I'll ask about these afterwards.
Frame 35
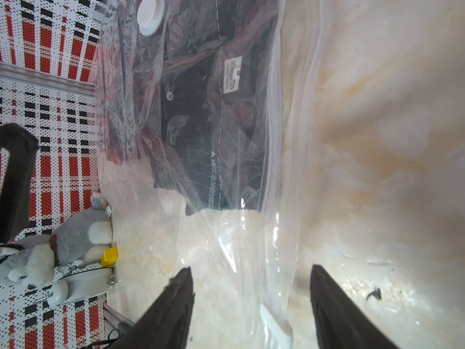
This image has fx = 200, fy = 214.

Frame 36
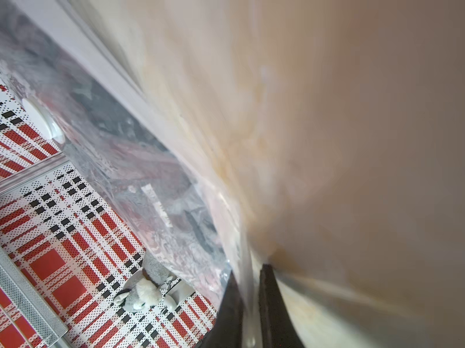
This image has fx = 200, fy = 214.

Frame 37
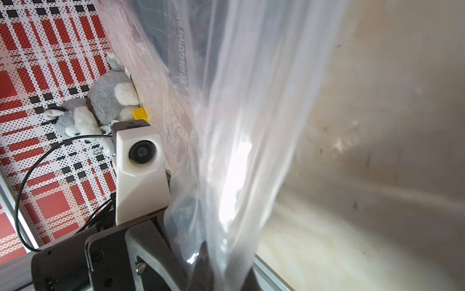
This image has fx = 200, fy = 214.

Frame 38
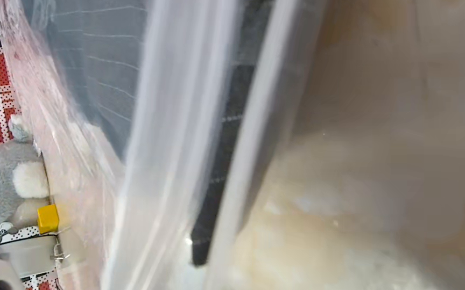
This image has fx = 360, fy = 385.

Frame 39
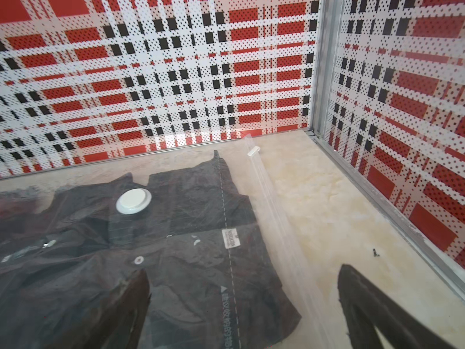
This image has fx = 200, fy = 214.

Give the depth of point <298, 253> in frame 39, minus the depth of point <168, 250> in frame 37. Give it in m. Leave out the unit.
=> 0.155
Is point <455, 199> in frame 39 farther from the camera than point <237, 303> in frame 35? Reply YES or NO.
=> YES
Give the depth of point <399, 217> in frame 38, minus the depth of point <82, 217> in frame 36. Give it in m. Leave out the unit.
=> -0.671
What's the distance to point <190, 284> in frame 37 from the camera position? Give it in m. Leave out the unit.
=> 0.068
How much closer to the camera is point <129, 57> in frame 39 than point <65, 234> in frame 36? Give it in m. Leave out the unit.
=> 0.265
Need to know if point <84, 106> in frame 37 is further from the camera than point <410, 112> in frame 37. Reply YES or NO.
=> YES
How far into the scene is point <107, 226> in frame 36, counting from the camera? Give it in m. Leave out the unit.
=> 0.789
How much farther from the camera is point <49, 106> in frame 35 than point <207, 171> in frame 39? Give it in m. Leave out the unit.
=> 0.239
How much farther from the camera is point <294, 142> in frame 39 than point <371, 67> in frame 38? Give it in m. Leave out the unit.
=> 0.458
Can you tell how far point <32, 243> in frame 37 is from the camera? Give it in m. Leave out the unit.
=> 0.598
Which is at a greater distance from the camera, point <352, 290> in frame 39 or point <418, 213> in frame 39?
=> point <418, 213> in frame 39
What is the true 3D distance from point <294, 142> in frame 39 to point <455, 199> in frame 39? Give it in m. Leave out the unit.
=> 0.342
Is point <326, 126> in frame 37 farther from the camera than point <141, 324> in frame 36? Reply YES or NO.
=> NO
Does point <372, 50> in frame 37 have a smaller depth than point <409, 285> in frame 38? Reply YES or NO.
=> YES
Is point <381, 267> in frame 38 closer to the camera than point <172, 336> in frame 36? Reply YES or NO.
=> YES
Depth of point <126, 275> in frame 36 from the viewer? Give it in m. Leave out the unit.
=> 0.769
